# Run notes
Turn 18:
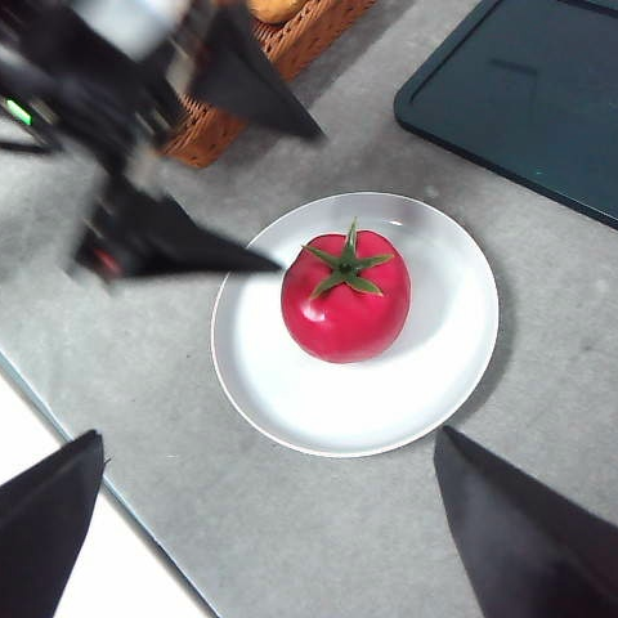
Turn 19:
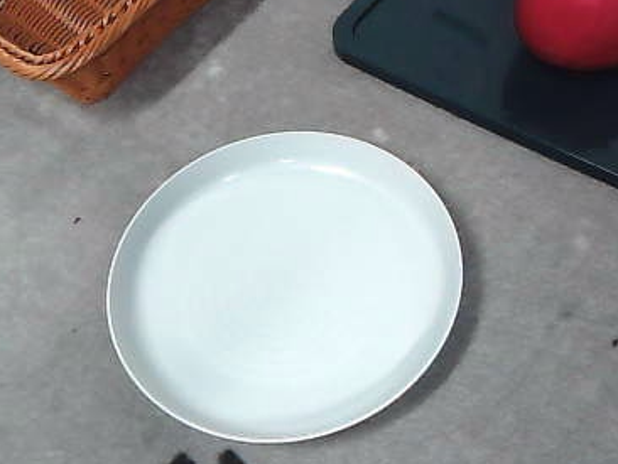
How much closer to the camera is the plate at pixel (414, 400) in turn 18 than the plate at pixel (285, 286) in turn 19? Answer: 5.8 cm.
